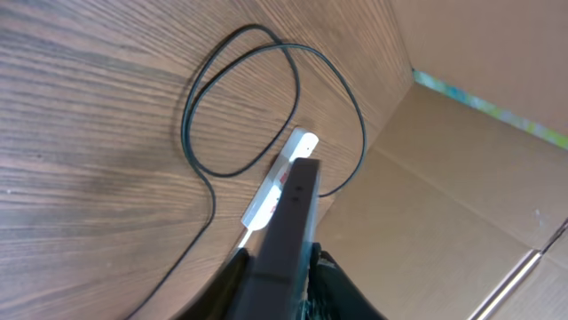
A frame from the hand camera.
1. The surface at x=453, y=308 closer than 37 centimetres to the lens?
nope
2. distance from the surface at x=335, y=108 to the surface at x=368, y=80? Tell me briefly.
Roughly 10.2 centimetres in a straight line.
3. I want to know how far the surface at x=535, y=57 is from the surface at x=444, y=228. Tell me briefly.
About 42.9 centimetres apart.
